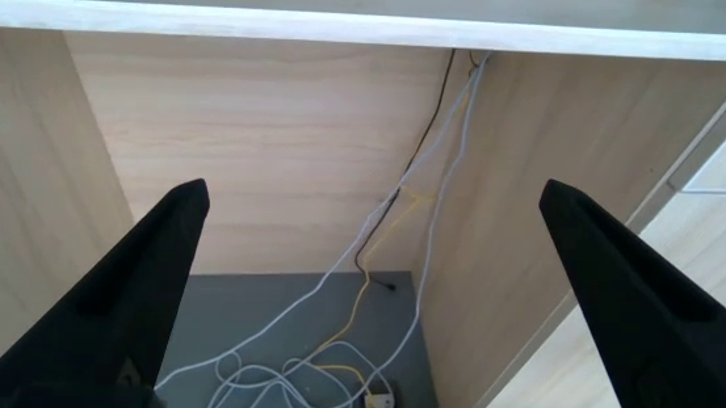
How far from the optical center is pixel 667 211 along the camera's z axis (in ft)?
1.60

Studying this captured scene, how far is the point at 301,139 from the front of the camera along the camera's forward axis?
37.26 inches

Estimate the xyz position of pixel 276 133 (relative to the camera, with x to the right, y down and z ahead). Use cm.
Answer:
(-18.8, -15.0, 92.8)

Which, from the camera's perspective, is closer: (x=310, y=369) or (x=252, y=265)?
(x=310, y=369)

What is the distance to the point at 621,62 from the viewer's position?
516mm

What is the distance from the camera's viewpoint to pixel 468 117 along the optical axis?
35.53 inches

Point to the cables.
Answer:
(322, 358)

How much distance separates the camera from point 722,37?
0.32 meters

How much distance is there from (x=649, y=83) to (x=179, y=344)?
113.2 centimetres

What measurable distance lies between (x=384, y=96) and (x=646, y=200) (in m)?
0.53

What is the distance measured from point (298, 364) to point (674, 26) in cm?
103.7

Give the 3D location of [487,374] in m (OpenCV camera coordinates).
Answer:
(0.240, 0.332, 0.838)

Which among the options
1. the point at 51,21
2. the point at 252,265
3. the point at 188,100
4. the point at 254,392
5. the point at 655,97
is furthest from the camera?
the point at 252,265

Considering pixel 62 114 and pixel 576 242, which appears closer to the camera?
pixel 576 242

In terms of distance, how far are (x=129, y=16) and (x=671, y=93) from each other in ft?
1.63

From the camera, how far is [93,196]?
0.84 metres

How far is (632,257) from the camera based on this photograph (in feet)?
0.33

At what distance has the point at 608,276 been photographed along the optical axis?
0.329 ft
